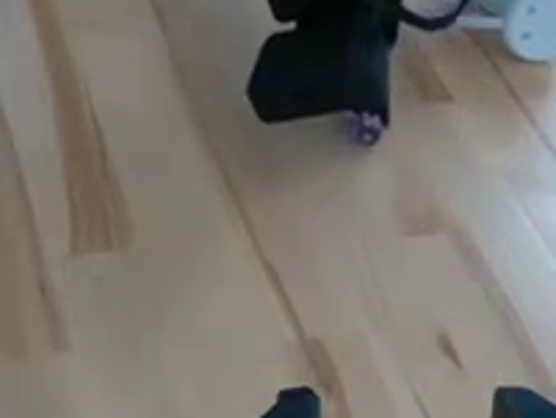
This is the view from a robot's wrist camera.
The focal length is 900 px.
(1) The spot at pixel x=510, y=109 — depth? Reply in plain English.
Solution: Maybe 571 mm.
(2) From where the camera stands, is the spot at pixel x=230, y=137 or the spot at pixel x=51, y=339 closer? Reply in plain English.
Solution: Closer: the spot at pixel x=51, y=339
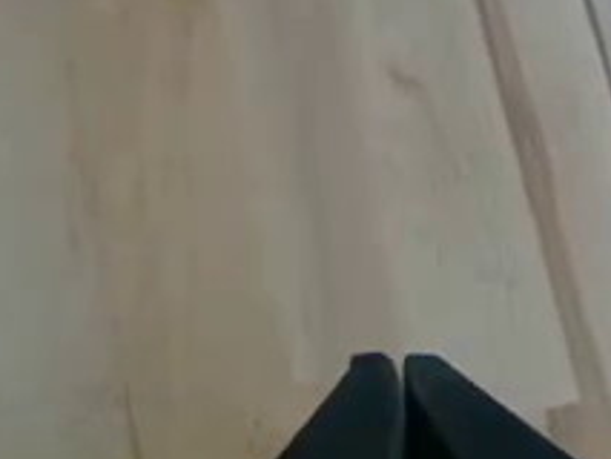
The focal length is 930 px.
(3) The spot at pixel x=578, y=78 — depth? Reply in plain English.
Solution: Maybe 313 mm.
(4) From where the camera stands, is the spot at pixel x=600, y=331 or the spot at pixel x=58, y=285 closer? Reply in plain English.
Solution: Closer: the spot at pixel x=58, y=285
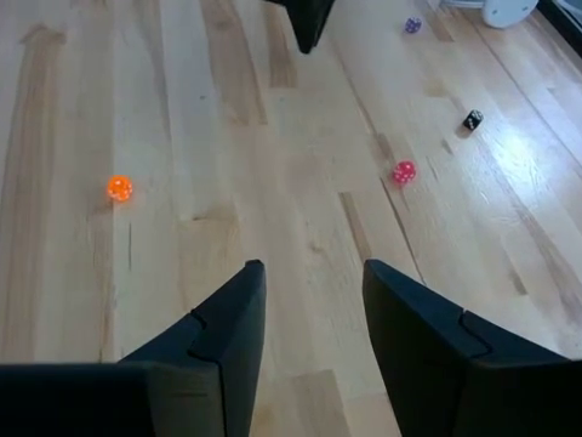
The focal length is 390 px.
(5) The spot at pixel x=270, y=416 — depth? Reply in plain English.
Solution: Maybe 238 mm.
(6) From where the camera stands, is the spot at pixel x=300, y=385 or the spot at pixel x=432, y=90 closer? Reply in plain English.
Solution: Closer: the spot at pixel x=300, y=385
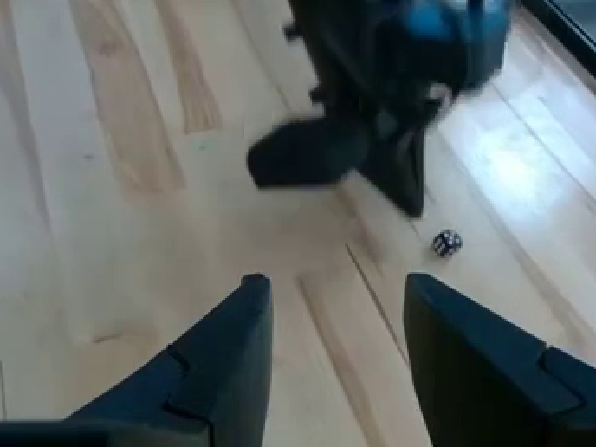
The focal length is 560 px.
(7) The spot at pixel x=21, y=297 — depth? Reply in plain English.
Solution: Maybe 305 mm.
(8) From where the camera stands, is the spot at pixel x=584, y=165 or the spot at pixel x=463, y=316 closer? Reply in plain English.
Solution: Closer: the spot at pixel x=463, y=316
